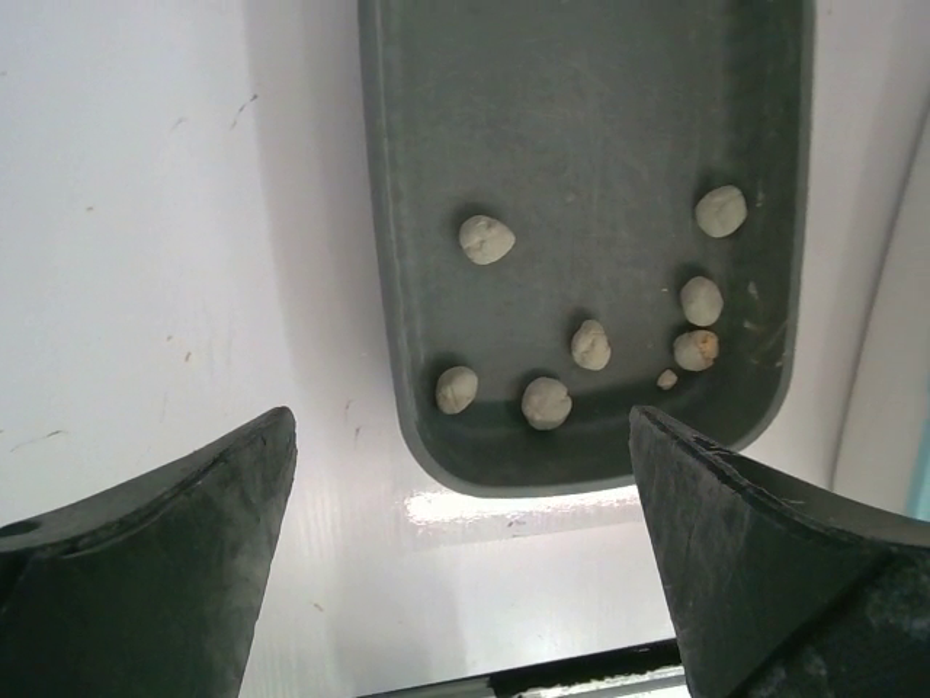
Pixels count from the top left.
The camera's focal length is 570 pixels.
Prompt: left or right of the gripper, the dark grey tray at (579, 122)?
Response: right

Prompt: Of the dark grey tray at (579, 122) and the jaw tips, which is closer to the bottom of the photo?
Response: the jaw tips

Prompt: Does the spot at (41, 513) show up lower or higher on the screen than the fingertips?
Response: lower

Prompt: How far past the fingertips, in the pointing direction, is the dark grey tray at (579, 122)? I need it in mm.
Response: 261

